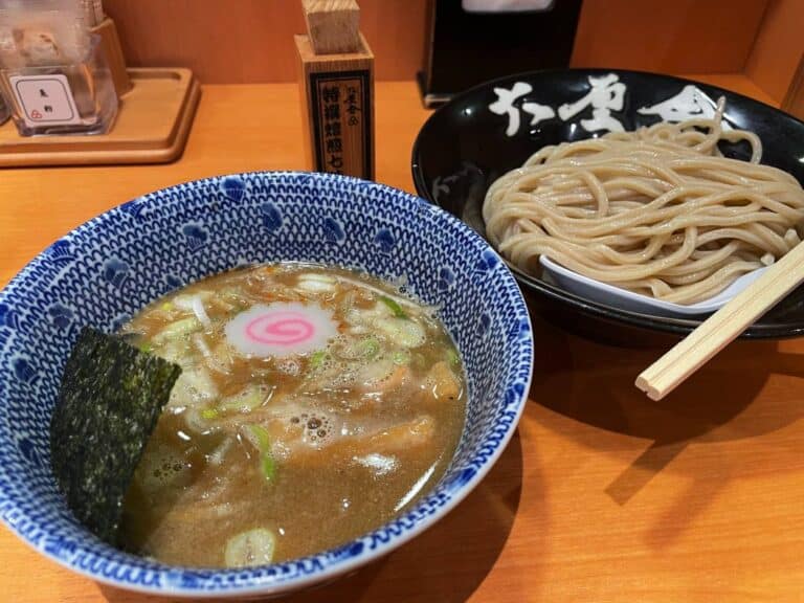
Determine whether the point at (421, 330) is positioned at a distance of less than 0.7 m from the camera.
yes
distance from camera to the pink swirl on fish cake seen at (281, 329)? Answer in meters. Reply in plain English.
I'd estimate 0.345 m.
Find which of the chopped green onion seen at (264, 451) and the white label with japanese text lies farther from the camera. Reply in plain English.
It would be the white label with japanese text.
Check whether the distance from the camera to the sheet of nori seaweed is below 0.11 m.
no
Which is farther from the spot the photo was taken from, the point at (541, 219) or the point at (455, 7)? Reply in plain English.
Looks like the point at (455, 7).
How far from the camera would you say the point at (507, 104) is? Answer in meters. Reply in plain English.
0.458 m.
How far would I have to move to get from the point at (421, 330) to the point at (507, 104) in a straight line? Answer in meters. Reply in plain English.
That's roughly 0.175 m.
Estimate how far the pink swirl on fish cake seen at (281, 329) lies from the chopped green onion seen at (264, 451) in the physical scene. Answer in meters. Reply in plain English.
They're about 0.065 m apart.
